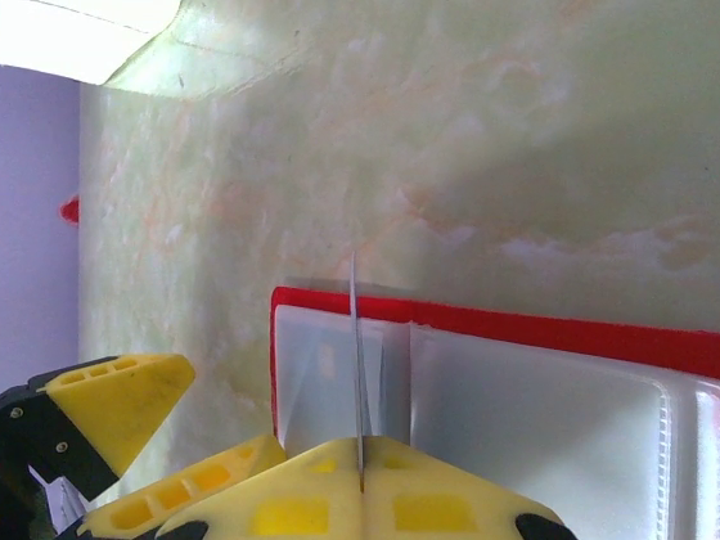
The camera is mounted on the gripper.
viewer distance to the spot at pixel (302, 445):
17.6 cm.
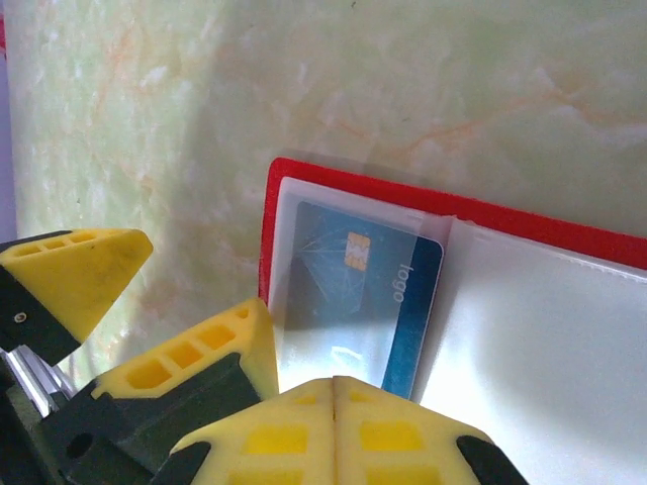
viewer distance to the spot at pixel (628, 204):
8.7 cm.
